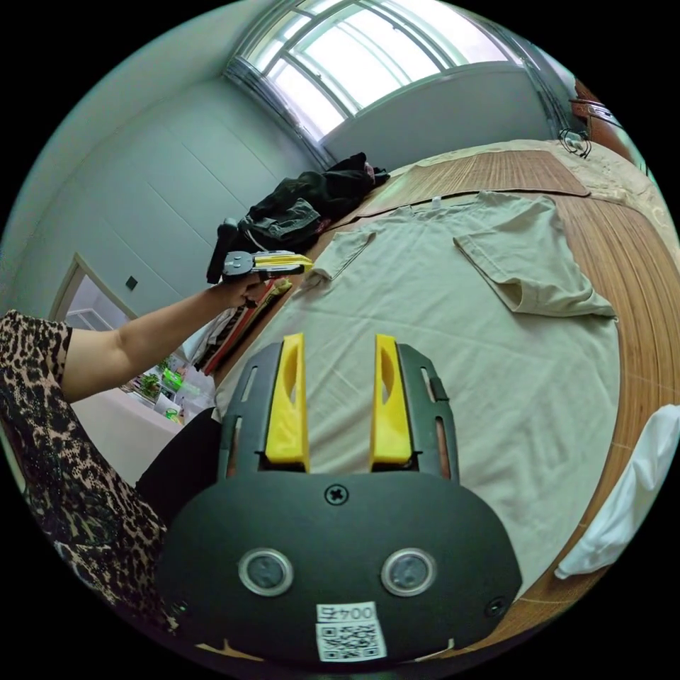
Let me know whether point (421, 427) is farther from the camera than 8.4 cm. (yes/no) No.
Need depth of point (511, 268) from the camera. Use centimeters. Approximately 19.7 cm.
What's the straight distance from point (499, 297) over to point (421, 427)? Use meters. They're about 0.220 m apart.
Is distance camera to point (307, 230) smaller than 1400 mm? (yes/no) Yes.
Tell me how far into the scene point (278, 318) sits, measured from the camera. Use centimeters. Estimated at 51.8 cm.
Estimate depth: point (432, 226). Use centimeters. 35.8 cm, roughly.
